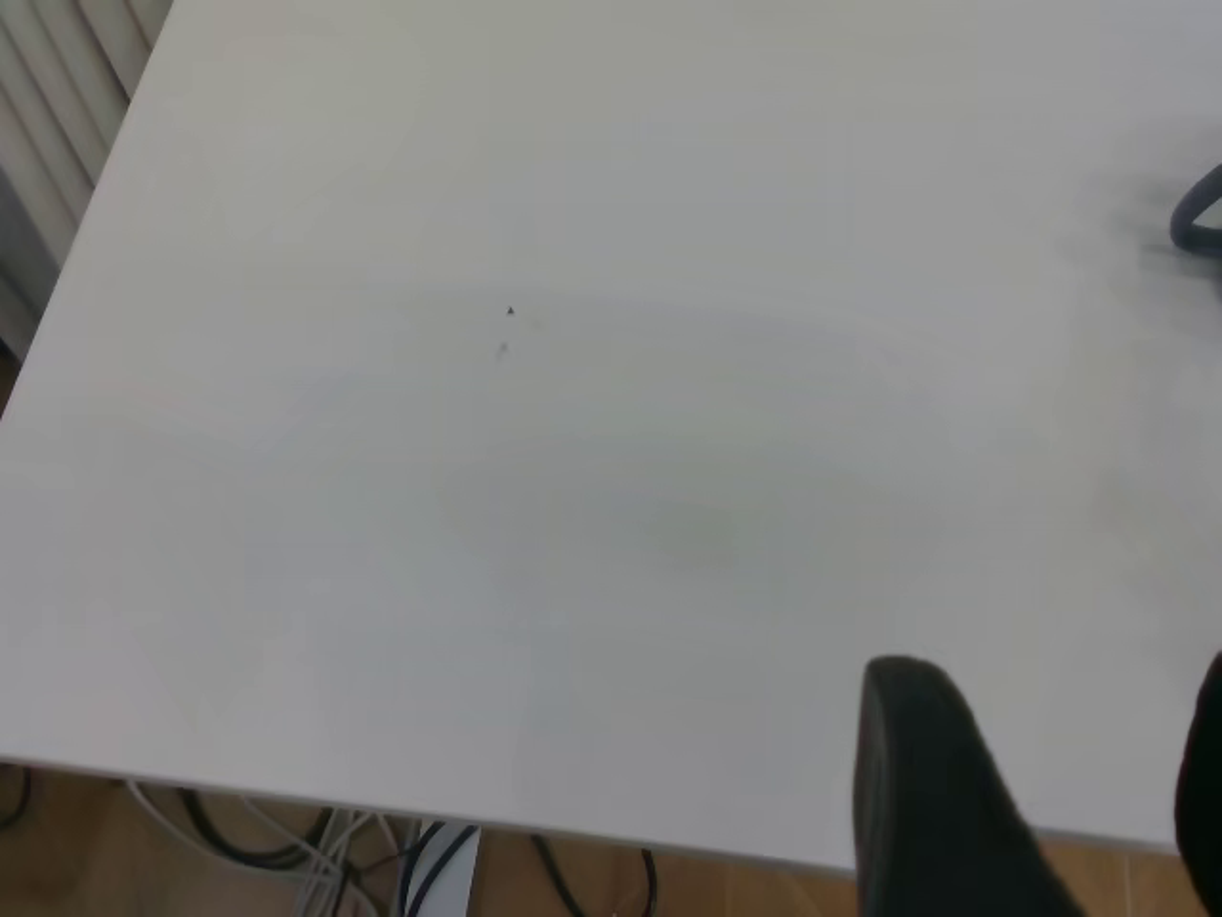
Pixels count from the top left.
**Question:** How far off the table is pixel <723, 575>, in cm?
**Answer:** It's 0.0cm up.

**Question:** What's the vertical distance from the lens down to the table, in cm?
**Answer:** It's 46.2cm up.

